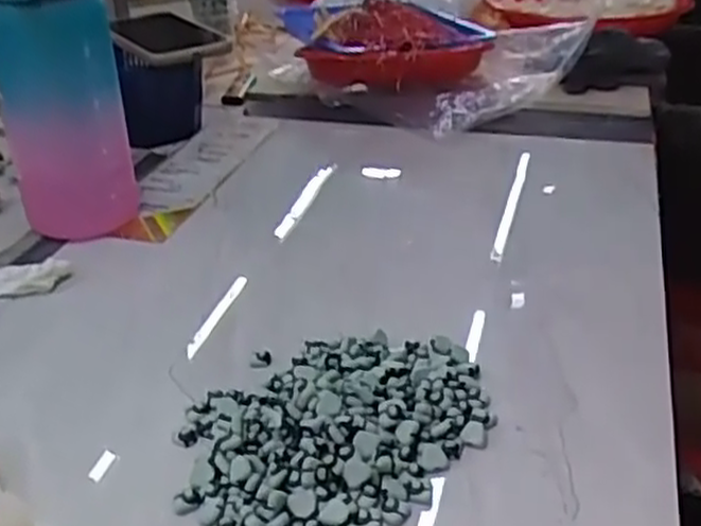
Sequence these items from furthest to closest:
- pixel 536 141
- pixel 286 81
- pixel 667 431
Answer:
pixel 286 81, pixel 536 141, pixel 667 431

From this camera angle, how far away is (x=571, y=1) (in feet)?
3.550

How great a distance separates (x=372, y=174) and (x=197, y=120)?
0.740 feet

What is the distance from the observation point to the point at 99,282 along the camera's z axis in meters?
0.533

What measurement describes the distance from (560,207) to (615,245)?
67mm

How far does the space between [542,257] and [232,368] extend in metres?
0.211

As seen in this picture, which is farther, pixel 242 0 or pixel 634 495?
pixel 242 0

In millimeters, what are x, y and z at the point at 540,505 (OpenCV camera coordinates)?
(81, 104, 354)

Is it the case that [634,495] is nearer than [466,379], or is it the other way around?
[634,495]

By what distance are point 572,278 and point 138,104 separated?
16.52 inches

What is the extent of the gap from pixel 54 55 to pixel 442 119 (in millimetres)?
348

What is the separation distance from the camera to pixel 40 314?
1.657 feet

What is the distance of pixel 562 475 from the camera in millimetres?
370

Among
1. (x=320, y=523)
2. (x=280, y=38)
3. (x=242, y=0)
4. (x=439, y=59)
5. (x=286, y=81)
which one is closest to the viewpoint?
(x=320, y=523)

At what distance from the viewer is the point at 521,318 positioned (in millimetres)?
471

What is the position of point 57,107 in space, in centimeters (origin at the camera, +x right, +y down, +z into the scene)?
(-19.2, -10.2, 54.0)

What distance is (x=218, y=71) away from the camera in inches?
36.51

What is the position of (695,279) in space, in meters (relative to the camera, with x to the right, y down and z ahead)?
(0.415, 0.020, 0.994)

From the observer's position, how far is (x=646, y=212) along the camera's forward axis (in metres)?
0.594

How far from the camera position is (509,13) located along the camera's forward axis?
3.347 ft

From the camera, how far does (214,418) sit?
0.403m

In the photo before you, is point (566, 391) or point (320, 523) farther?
point (566, 391)

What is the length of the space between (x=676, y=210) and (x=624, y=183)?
1.006 ft
